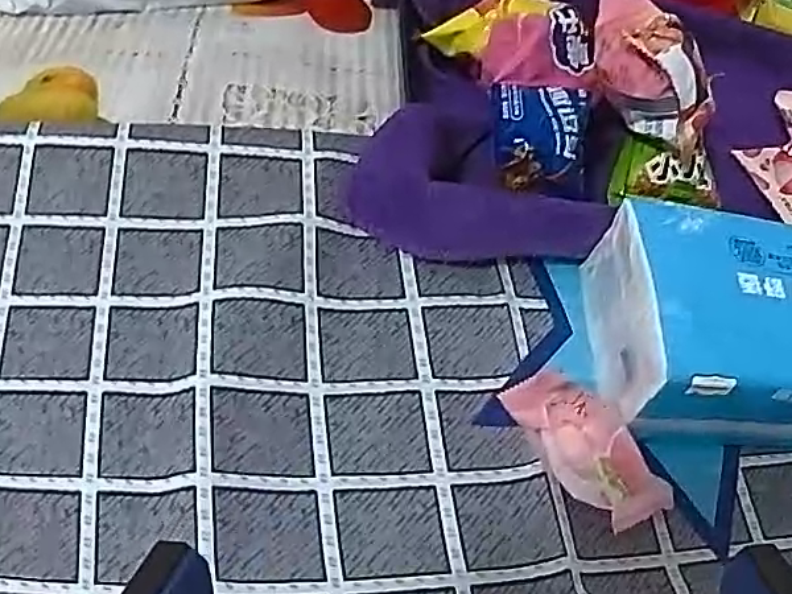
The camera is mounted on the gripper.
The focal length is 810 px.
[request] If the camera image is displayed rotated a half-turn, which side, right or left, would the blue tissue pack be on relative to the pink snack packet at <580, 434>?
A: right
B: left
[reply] B
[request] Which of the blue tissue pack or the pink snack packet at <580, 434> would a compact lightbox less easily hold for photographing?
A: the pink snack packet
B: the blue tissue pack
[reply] B
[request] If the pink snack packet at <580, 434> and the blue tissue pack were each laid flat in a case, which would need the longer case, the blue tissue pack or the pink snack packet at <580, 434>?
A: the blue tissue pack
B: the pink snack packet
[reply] A
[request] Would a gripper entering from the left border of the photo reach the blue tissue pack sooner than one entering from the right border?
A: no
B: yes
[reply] A
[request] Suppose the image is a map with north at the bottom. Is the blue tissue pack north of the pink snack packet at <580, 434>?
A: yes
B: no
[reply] B
